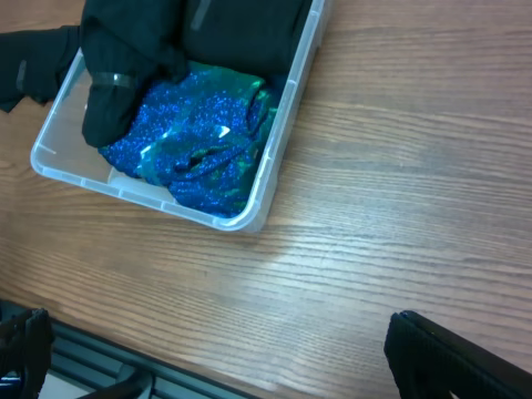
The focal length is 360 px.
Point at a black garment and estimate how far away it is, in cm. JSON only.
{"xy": [28, 55], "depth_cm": 62.0}
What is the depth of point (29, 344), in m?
0.084
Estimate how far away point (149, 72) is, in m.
0.411
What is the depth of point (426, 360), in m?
0.078
